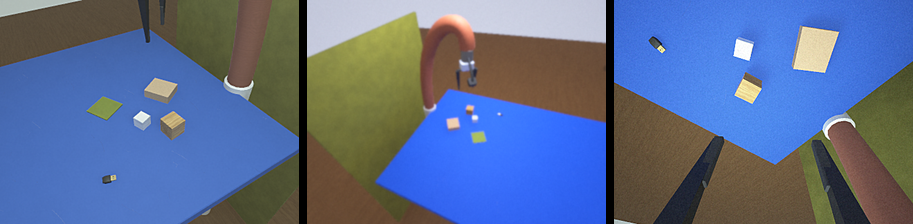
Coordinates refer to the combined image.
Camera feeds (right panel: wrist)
Prompt: Which has the larger depth value, the spot at column 637, row 71 or the box at column 813, row 49?
Response: The spot at column 637, row 71.

Prompt: How far is the spot at column 642, row 88 from where the picture was taken?
Response: 374 mm.

Prompt: Please report the distance between the lens and the block at column 748, row 88.
Response: 320 mm.

Prompt: Which has the larger distance to the camera, the cube at column 743, row 49 or the spot at column 729, row 190?
Response: The spot at column 729, row 190.

Prompt: quick check: the spot at column 678, row 175 or the spot at column 885, row 27 closer to cam?
Response: The spot at column 885, row 27.

Prompt: What margin of depth does the spot at column 753, row 134 have over the plug at column 657, row 44?
Response: 151 mm.

